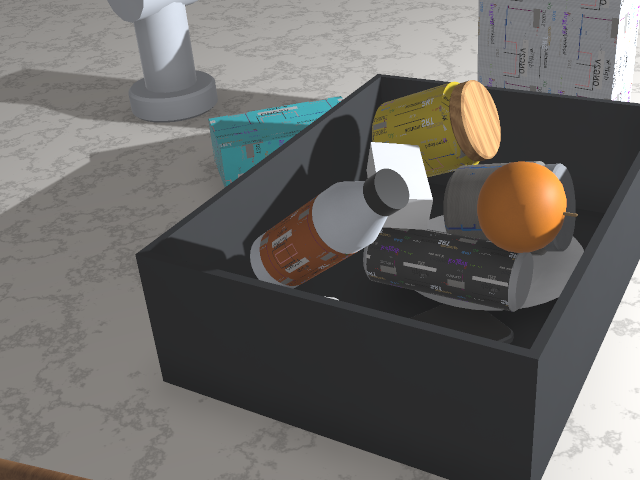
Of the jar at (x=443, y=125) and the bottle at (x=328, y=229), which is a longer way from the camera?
That's the jar.
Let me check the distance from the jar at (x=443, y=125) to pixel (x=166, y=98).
Estimated: 19.9 in.
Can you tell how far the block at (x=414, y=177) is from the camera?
Depth: 28.6 in.
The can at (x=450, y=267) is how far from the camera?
Roughly 26.9 in from the viewpoint.
